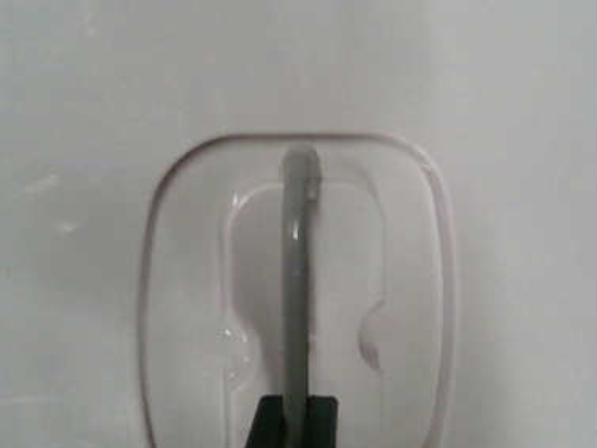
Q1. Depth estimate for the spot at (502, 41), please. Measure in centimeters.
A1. 18.7 cm

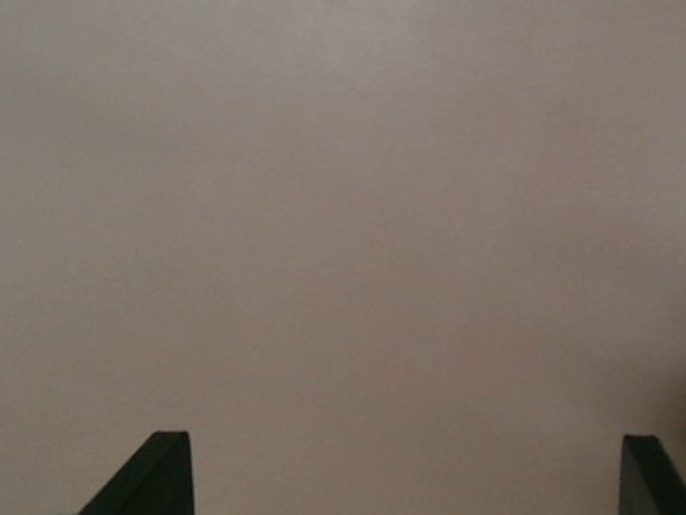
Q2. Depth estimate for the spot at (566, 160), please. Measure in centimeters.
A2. 53.9 cm

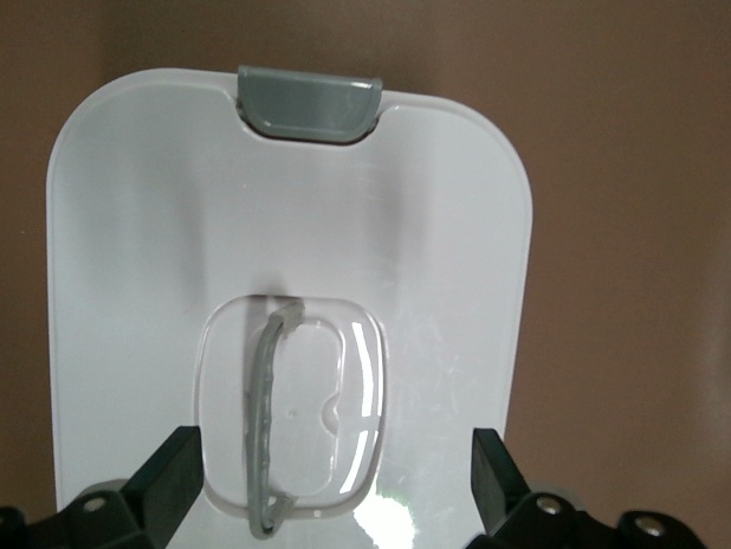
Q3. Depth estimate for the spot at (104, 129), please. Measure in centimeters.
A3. 20.1 cm

